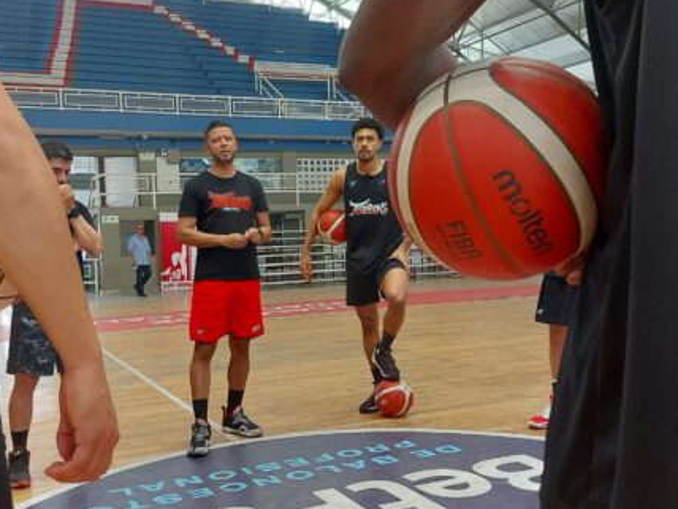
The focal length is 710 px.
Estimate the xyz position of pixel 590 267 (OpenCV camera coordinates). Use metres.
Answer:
(0.29, 0.01, 0.84)

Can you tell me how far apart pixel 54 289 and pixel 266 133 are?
17444mm

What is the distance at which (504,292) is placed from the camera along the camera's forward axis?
12920 mm

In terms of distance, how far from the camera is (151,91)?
65.2 ft

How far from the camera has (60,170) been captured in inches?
139

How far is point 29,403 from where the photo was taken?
345cm

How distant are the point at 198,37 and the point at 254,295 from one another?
19654 mm

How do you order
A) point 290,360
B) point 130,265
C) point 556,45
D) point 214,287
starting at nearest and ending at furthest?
point 214,287 < point 290,360 < point 130,265 < point 556,45

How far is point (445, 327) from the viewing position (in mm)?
8584

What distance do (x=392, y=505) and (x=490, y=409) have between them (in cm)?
176

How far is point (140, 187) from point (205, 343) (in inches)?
546

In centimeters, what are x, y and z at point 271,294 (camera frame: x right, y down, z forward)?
(-138, 81, 1441)

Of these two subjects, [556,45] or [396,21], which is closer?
[396,21]

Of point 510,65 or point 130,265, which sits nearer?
point 510,65

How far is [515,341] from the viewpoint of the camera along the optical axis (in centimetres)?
735

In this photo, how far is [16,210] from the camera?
0.92 meters

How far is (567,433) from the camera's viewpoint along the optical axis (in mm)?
811

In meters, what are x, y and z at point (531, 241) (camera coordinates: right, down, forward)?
(0.26, -0.02, 0.97)

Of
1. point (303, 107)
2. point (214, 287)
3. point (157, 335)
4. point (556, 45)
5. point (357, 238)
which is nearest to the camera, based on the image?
point (214, 287)

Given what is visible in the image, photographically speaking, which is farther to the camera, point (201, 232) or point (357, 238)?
point (357, 238)

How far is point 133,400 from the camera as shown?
5151 mm

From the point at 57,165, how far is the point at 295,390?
2.60m

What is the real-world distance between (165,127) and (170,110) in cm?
70
